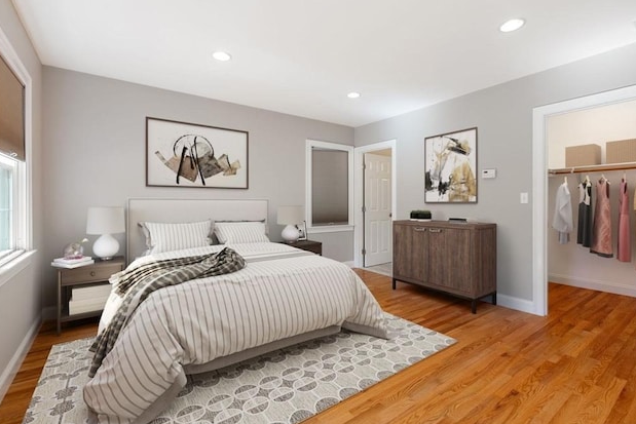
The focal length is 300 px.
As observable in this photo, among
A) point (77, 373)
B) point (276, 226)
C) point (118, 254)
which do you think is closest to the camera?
point (77, 373)

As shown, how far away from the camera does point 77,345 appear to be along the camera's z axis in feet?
8.10

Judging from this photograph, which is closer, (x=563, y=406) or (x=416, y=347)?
(x=563, y=406)

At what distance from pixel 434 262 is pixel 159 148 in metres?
3.46

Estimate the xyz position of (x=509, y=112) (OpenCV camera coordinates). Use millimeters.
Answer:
(2074, -1081, 3266)

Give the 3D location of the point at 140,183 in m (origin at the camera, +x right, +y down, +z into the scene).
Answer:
(-2.01, -0.33, 3.48)

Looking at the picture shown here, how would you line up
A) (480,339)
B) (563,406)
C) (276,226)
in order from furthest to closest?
(276,226) → (480,339) → (563,406)

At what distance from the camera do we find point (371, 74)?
10.3ft

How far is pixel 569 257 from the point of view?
4085 mm

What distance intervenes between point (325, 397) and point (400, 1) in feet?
8.33

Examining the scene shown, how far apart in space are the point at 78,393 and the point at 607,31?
4430 mm

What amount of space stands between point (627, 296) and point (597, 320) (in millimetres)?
1210

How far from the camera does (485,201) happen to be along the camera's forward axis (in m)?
3.52

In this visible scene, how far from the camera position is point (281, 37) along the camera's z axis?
243cm

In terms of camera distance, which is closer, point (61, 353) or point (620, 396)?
point (620, 396)

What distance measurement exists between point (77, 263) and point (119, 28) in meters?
2.03

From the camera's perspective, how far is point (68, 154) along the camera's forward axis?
3.11 meters

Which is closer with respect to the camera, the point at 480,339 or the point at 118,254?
the point at 480,339

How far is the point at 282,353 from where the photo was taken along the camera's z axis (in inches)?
91.4

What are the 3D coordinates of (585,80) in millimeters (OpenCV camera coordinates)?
(2431, -1196, 2729)

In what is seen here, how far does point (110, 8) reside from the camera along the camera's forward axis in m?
2.11

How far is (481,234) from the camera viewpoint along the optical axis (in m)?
3.19

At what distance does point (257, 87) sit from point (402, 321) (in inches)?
117
